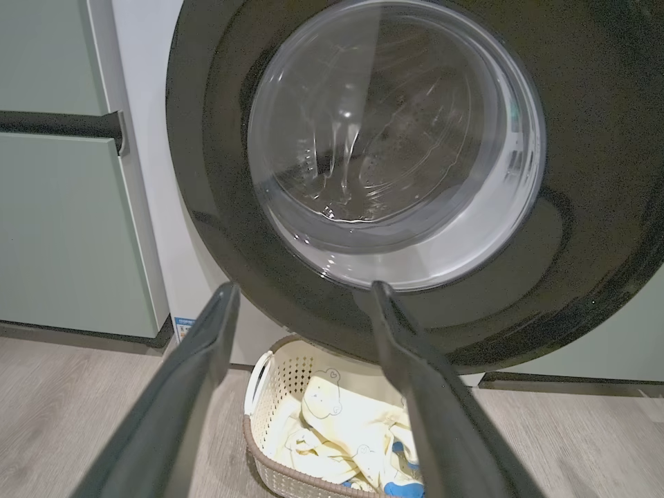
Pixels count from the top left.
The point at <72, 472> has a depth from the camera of 52.3 cm.
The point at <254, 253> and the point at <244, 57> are 24.2 cm apart.
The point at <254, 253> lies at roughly 46.5 cm from the camera.
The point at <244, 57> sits 35.3 cm from the camera.
